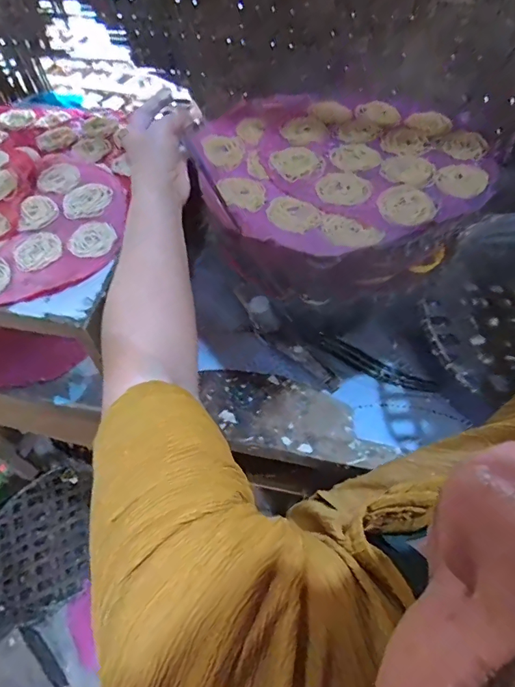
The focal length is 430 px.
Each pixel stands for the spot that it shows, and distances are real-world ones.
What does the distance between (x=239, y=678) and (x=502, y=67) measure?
40.15 inches

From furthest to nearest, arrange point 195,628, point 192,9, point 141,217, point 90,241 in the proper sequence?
1. point 192,9
2. point 90,241
3. point 141,217
4. point 195,628

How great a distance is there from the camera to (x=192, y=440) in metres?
0.246

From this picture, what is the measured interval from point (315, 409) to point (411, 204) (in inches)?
14.50

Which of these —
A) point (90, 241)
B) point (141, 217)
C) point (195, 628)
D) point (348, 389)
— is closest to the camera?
point (195, 628)

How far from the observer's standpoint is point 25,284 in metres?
0.614

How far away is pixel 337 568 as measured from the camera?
0.645ft

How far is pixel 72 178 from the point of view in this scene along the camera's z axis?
737mm

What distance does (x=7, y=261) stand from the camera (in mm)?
636

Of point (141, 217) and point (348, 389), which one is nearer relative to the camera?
point (141, 217)

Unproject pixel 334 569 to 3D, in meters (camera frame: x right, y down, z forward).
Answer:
(0.035, 0.103, 0.195)

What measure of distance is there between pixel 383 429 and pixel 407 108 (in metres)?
0.666

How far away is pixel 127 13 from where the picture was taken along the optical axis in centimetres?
94.3

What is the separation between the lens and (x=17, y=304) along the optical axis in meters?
0.594

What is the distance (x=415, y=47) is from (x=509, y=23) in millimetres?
158

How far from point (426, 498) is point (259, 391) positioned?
542mm

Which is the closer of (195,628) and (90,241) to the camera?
(195,628)

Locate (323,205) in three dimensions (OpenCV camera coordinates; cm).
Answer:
(8.5, -17.8, 55.3)

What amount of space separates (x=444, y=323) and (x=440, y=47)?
0.580 meters

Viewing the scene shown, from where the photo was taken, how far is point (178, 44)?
960mm

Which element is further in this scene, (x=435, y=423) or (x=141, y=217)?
(x=435, y=423)

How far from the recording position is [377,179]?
1.884 ft

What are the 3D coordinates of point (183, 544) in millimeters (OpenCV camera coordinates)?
(-32, 88, 187)
